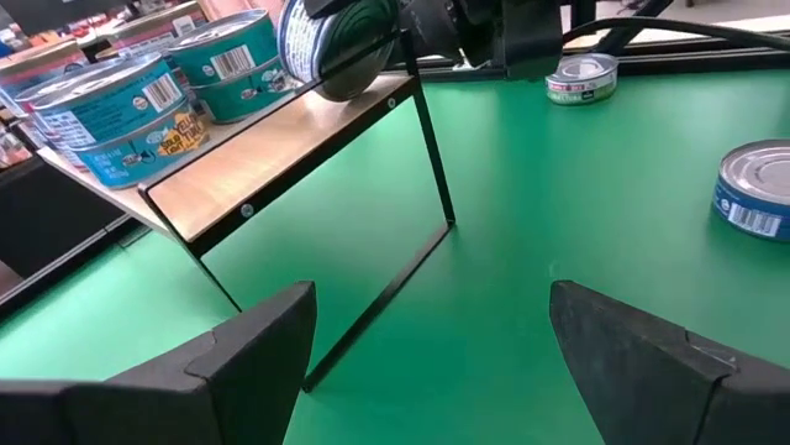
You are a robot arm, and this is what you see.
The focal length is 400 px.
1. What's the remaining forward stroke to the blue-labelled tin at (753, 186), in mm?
Looks like 172 millimetres.
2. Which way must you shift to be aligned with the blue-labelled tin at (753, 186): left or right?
Right for the blue-labelled tin at (753, 186).
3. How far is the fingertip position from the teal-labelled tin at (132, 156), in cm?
26.4 centimetres in a straight line.
